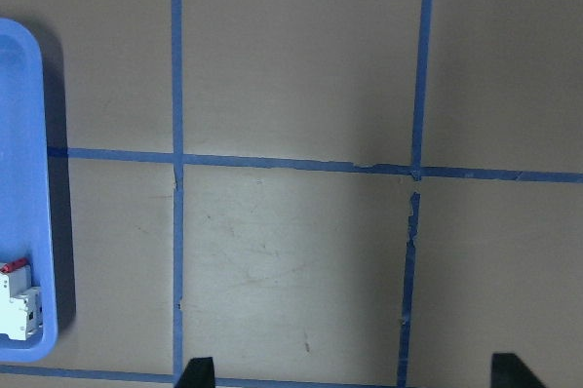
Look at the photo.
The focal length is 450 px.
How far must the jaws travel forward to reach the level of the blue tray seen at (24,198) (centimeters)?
It's 30.2cm.
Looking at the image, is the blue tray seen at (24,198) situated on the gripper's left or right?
I'd say left.
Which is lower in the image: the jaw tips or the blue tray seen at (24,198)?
In the image, the jaw tips appear lower than the blue tray seen at (24,198).
